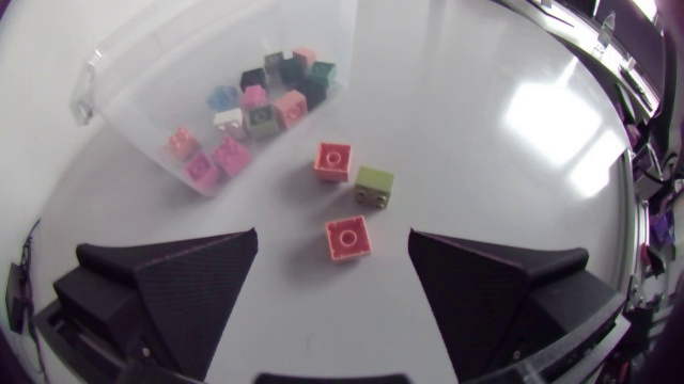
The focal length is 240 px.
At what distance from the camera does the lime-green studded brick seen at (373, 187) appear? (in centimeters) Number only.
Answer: 19.7
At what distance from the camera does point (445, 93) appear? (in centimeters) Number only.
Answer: 29.7
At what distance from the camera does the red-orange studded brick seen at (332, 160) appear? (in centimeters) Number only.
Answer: 23.4
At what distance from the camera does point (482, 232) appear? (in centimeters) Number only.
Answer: 19.8
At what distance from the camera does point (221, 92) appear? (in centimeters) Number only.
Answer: 16.7
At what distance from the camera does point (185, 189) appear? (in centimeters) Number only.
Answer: 24.7
